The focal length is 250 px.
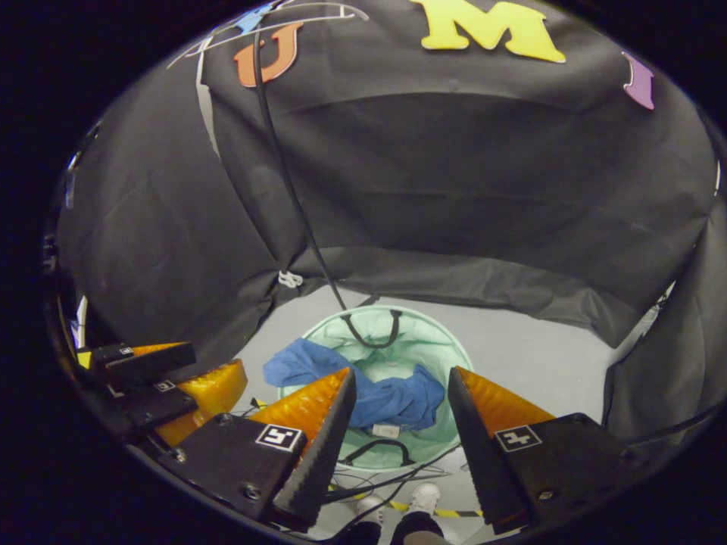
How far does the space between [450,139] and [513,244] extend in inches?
17.88

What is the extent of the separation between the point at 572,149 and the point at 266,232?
1.172m

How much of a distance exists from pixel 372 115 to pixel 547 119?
0.446 meters

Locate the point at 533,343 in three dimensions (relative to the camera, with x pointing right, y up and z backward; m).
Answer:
(0.664, -0.323, -0.747)

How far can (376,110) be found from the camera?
497 millimetres

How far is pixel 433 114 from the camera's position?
45.7 centimetres

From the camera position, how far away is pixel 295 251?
107.5 cm

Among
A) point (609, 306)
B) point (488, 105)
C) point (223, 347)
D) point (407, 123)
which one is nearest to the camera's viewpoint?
point (488, 105)

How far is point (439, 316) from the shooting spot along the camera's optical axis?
38.70 inches

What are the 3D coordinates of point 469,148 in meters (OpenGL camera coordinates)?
(0.256, 0.365, -0.499)

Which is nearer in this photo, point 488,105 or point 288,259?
point 488,105

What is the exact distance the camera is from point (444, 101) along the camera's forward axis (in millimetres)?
414

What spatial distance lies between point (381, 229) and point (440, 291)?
37.5 centimetres

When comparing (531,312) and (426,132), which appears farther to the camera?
(531,312)

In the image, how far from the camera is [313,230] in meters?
0.964

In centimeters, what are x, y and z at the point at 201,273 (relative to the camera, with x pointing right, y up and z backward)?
(-71.3, 0.0, -88.4)

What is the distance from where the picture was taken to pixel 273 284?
45.38 inches

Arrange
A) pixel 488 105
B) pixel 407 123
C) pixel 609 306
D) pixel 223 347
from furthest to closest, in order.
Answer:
pixel 223 347, pixel 609 306, pixel 407 123, pixel 488 105

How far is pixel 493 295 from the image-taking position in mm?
883

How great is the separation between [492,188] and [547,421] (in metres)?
0.681

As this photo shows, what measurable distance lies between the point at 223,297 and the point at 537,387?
137.3 centimetres

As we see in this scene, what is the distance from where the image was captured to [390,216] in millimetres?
785

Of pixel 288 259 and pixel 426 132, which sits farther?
pixel 288 259
